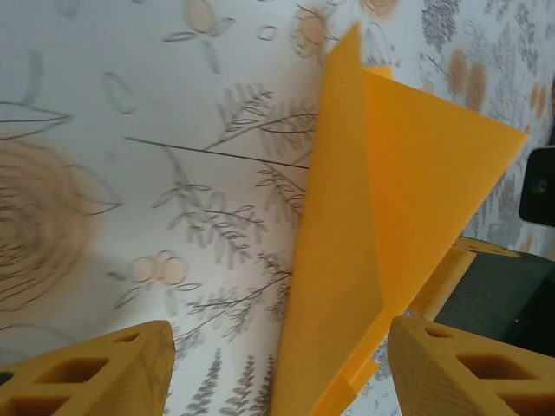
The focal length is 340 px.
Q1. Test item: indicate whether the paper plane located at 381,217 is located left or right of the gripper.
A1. Right.

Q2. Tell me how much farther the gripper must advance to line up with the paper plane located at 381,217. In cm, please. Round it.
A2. Approximately 4 centimeters.

